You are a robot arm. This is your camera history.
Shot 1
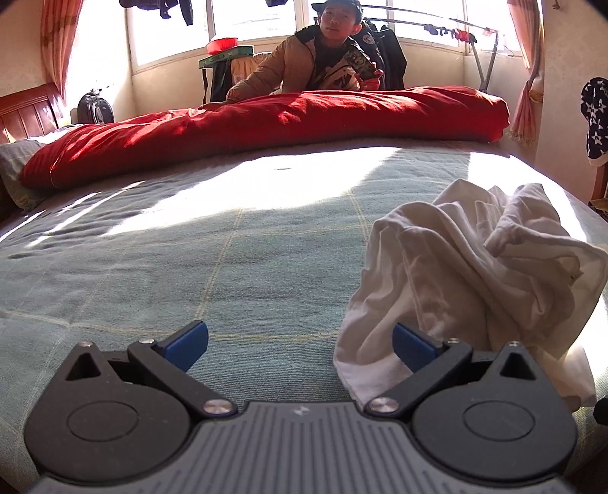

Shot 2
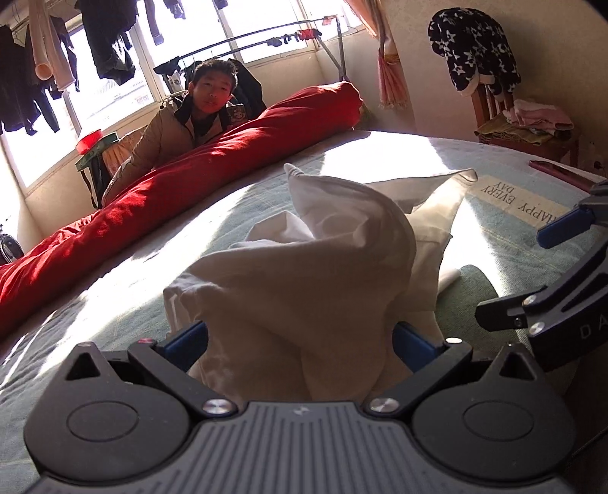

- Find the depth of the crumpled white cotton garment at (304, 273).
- 15.6cm
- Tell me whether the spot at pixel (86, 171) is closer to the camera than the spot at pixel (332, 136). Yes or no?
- no
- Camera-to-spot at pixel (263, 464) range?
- 4.3cm
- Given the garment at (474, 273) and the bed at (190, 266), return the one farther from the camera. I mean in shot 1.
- the bed
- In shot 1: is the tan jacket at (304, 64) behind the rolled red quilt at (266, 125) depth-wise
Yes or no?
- yes
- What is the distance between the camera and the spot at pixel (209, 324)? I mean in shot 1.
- 21.9cm
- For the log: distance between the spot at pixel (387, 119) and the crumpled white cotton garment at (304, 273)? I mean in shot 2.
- 223.8cm
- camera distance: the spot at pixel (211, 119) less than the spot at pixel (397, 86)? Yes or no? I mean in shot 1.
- yes
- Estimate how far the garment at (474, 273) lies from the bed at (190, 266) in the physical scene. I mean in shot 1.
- 26.3cm
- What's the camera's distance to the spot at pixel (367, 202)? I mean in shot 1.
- 37.1cm
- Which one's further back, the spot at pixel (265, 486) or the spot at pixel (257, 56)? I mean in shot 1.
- the spot at pixel (257, 56)
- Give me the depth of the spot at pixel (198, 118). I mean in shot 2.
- 96.5cm
